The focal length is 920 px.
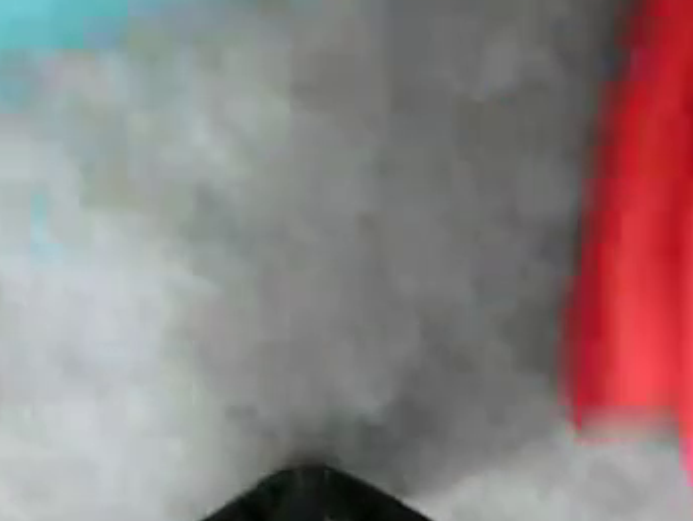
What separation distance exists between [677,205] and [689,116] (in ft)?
0.04

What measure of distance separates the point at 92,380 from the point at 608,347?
64 millimetres

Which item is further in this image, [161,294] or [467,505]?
[467,505]

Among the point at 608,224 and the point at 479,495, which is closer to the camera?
the point at 608,224

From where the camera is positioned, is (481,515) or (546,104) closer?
(546,104)

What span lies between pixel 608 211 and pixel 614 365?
0.074 feet

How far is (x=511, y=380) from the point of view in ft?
0.41

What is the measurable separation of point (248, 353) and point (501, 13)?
50mm

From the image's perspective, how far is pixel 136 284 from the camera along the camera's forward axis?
105 mm

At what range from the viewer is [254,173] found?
0.322 ft

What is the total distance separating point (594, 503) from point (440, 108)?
79mm

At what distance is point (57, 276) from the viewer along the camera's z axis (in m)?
0.10

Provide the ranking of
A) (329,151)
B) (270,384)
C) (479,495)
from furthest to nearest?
(479,495), (270,384), (329,151)

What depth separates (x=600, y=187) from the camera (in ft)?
0.34

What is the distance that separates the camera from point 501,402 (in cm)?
12.6

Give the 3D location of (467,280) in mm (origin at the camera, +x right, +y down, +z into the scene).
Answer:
(15, 2, 112)

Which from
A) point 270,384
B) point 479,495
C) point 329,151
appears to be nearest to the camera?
point 329,151

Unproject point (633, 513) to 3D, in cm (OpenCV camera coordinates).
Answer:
(4.7, 4.1, 14.8)

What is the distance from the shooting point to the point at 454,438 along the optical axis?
0.426 ft

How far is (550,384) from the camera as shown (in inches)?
4.93

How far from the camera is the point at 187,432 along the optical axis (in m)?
0.12

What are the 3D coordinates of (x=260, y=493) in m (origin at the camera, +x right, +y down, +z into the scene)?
(-0.011, 0.030, 0.116)
